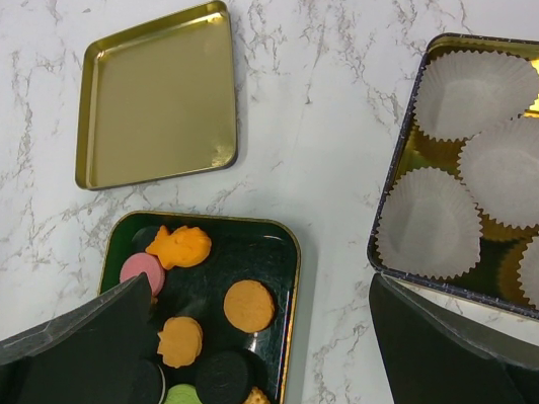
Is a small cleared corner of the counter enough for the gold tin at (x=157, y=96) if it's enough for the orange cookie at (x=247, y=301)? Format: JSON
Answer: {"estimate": "no"}
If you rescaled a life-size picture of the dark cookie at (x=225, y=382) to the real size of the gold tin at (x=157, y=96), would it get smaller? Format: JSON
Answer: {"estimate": "no"}
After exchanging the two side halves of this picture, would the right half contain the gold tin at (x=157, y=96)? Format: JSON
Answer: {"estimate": "yes"}
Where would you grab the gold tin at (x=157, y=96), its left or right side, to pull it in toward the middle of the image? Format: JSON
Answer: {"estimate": "right"}
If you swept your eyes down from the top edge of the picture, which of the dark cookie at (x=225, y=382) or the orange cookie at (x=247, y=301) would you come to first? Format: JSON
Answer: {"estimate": "the orange cookie"}
